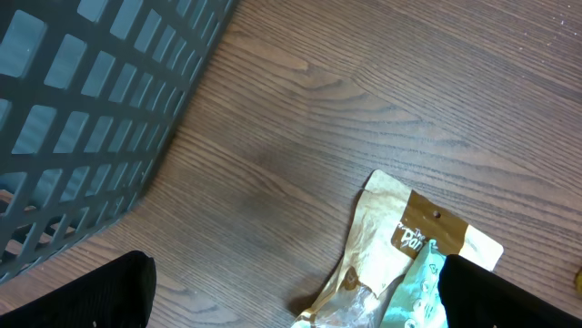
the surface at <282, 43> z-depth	32.0cm
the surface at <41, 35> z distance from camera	12.6cm
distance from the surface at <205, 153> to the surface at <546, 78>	36.7cm
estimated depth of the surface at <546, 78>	29.9cm
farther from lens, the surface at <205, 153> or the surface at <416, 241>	the surface at <205, 153>
